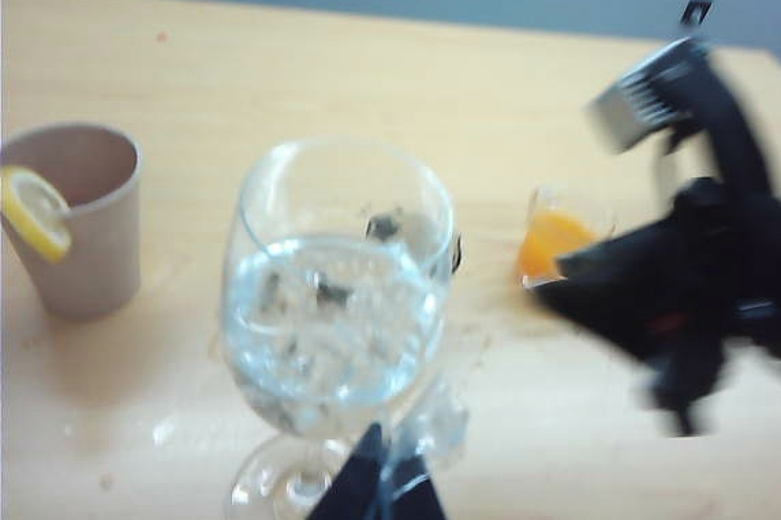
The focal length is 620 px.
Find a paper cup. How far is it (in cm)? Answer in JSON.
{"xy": [89, 161], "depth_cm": 35.7}
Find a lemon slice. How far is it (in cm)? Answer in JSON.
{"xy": [34, 206], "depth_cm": 28.2}
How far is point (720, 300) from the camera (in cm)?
23.8
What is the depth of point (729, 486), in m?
0.370
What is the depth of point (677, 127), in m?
0.243
